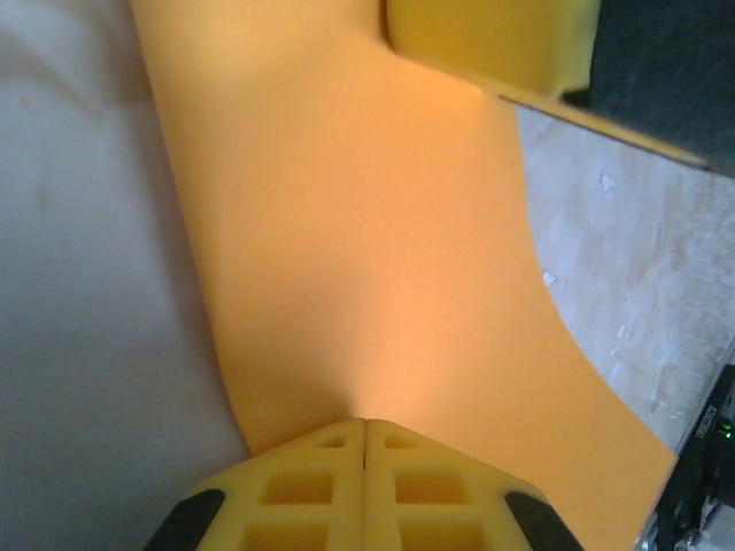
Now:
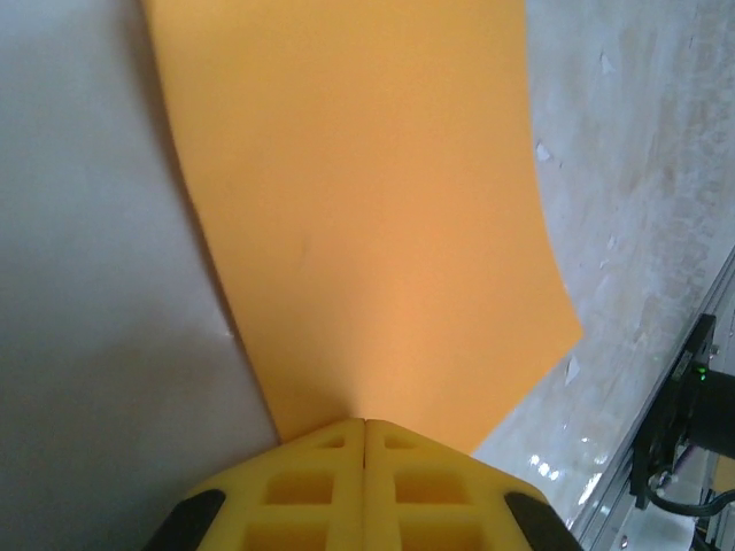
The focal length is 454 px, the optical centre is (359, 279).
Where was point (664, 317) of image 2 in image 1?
[683, 380]
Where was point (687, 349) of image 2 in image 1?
[711, 404]
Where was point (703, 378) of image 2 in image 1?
[728, 435]
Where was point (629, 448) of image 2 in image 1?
[653, 513]
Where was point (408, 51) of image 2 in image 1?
[424, 246]
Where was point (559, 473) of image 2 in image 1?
out of view
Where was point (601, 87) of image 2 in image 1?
[602, 203]
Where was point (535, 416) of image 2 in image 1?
hidden
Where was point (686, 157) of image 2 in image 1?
[696, 230]
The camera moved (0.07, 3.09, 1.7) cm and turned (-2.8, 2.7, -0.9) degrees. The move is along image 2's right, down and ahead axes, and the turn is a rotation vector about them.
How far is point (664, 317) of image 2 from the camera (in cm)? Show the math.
Match in image 1: (683, 380)
Lens distortion: small
Without the rotation = (683, 380) rotated by (2.8, -2.7, 0.9) degrees = (647, 359)
Shift in y = 359 - 317 = 42 px
Pixels from centre = 359 - 279 = 80 px
Depth = (focal length × move down - pixels from centre × move ahead) / shift = (454 × 3.09 - 80 × 1.7) / 42 = (1402.86 - 136) / 42 = 1266.86 / 42 = 30.2 cm
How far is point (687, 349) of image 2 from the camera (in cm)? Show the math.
Match in image 1: (711, 404)
Lens distortion: small
Without the rotation = (711, 404) rotated by (2.8, -2.7, 0.9) degrees = (672, 382)
Shift in y = 382 - 349 = 33 px
Pixels from centre = 382 - 279 = 103 px
Depth = (focal length × move down - pixels from centre × move ahead) / shift = (454 × 3.09 - 103 × 1.7) / 33 = (1402.86 - 175.1) / 33 = 1227.76 / 33 = 37.2 cm
